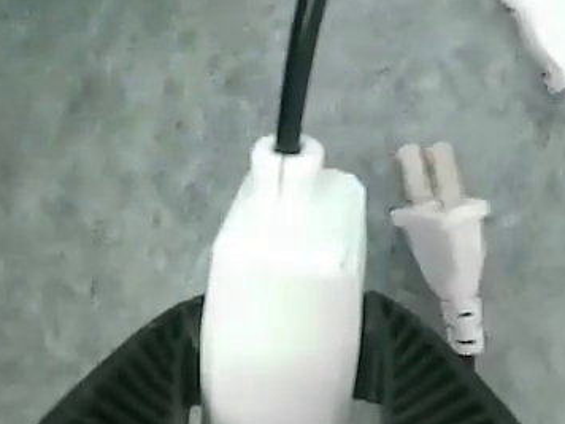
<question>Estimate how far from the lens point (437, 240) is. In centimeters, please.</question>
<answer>17.0</answer>
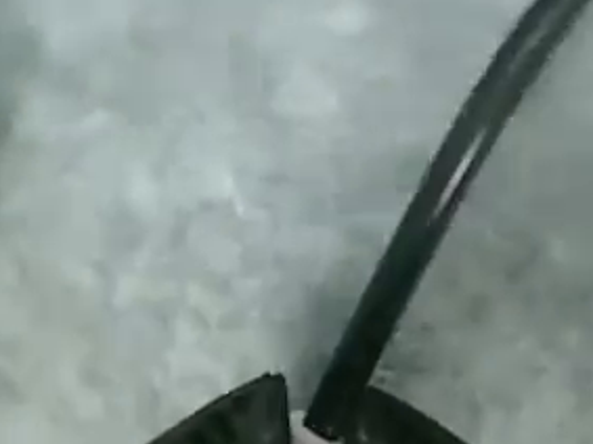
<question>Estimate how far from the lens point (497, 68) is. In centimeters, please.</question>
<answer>11.6</answer>
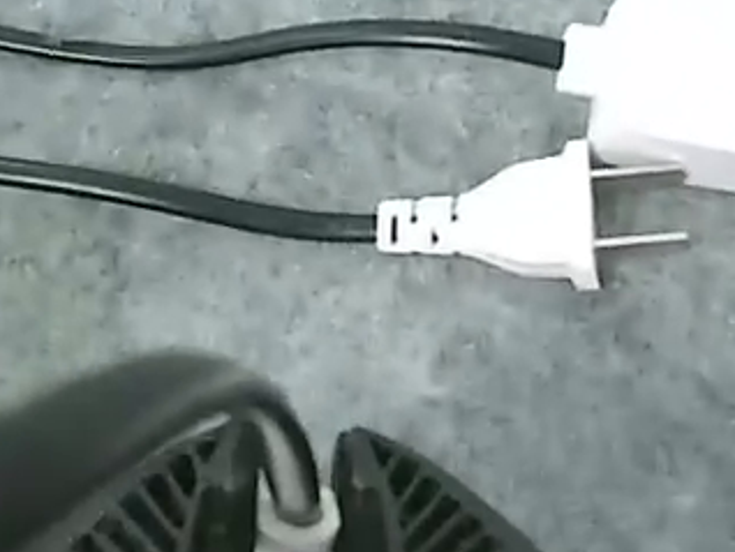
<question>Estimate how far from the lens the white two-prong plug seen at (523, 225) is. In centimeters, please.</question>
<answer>18.3</answer>
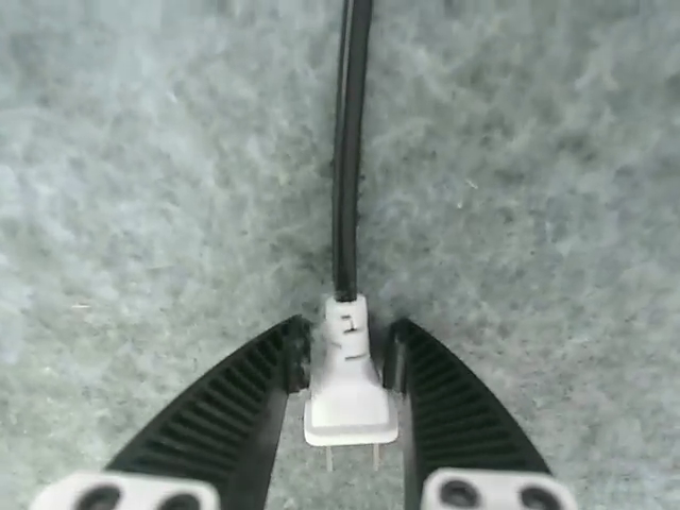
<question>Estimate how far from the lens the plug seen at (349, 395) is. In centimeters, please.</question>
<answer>11.7</answer>
